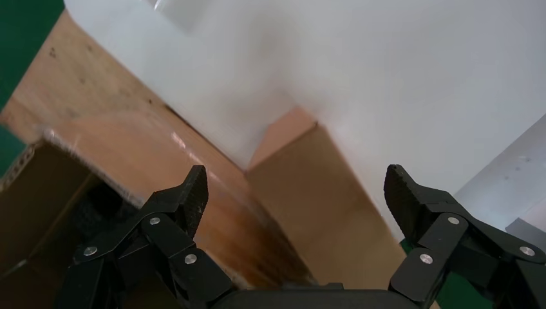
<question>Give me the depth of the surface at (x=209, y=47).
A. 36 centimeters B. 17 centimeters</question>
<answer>A</answer>
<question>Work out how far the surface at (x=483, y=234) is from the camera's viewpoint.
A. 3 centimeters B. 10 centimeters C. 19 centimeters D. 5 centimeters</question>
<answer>B</answer>
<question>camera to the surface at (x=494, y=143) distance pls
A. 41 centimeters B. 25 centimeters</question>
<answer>A</answer>
